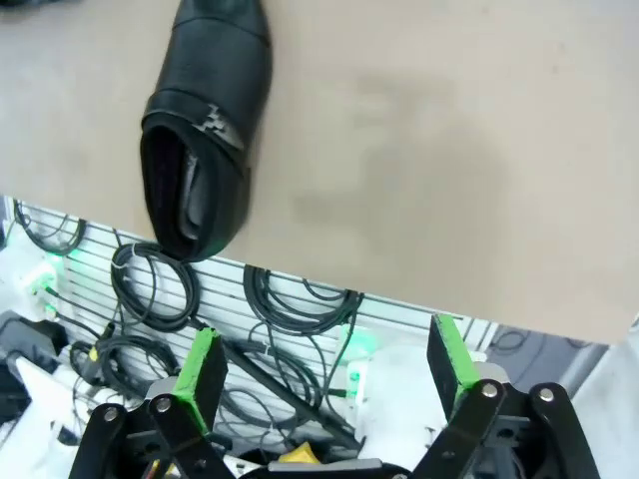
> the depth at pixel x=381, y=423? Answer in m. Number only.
0.434
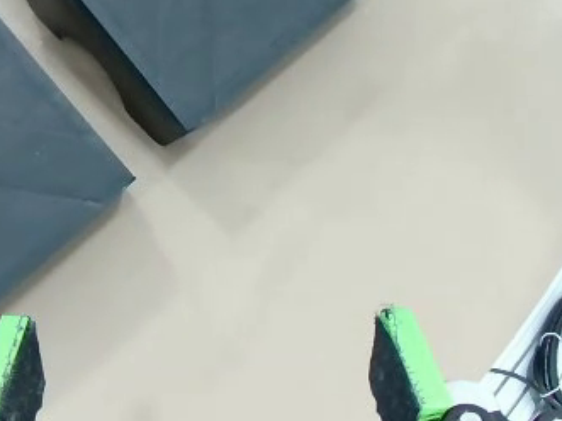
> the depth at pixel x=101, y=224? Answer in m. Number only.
0.420
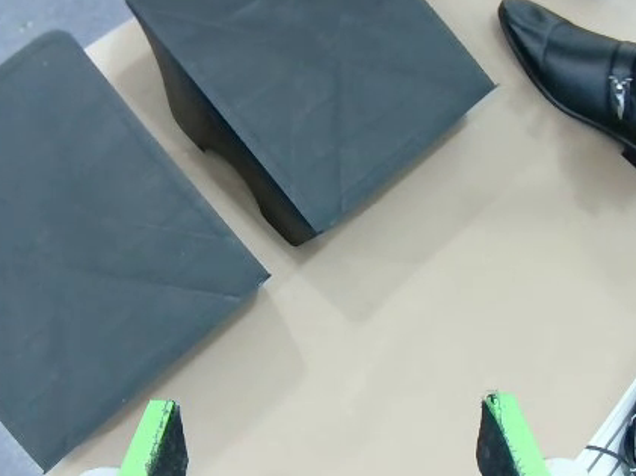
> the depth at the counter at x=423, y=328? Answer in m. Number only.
0.438
